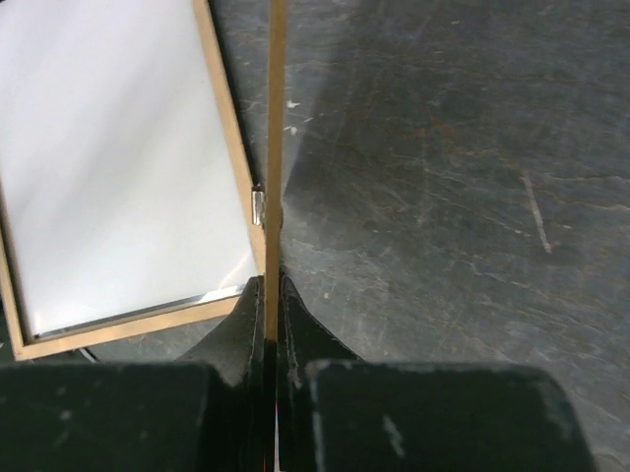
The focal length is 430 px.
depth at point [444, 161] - 14.8 inches
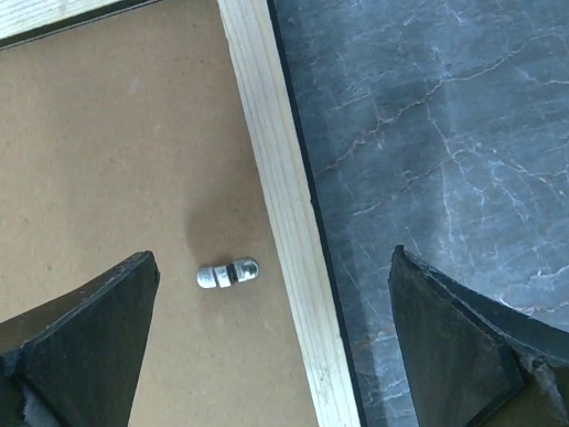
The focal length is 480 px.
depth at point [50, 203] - 7.4 inches
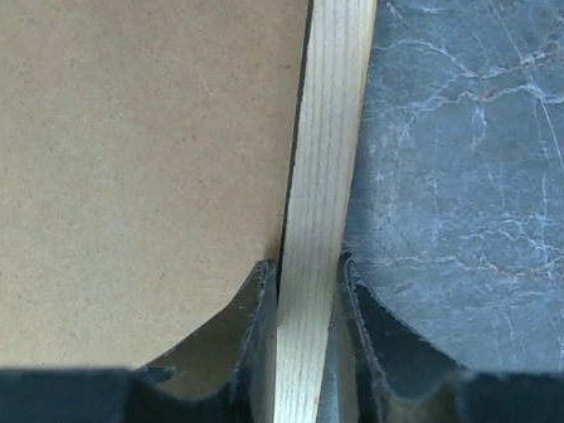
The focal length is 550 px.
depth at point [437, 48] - 5.7 inches
